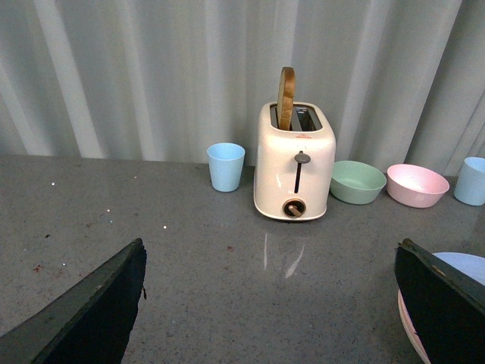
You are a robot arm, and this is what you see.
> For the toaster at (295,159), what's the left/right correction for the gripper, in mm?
74 to the right
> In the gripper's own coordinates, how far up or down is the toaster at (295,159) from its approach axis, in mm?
128 down
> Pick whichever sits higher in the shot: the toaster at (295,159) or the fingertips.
the toaster at (295,159)
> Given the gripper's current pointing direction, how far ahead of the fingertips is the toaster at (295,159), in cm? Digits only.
34.7
